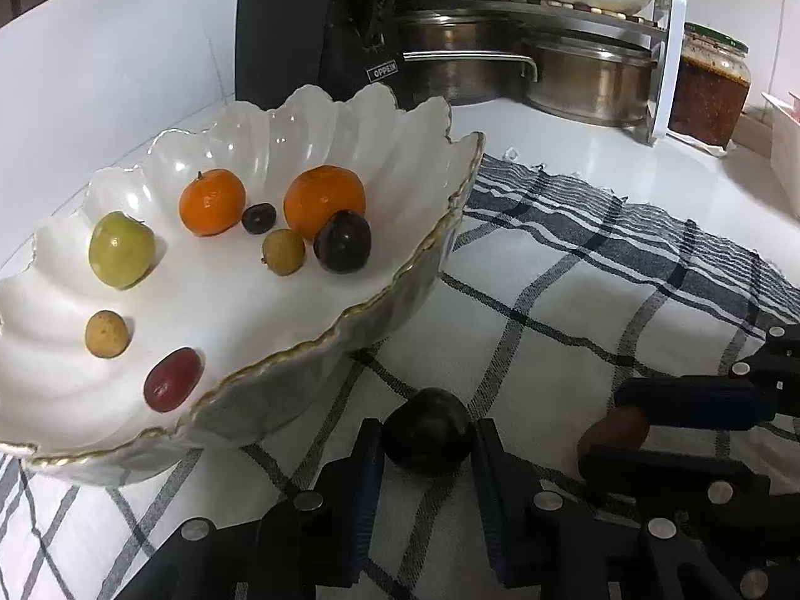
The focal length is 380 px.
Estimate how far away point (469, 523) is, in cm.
11.3
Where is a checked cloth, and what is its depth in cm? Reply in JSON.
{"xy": [556, 314], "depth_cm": 16.9}
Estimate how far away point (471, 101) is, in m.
0.376
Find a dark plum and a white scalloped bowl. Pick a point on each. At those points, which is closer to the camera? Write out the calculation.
Dark plum: pixel (428, 429), depth: about 11.1 cm
White scalloped bowl: pixel (332, 338), depth: about 8.8 cm
Depths: 8.8 < 11.1
Closer to the camera: white scalloped bowl
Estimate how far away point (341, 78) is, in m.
0.229
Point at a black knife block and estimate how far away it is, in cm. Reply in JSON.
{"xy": [320, 14], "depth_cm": 18.8}
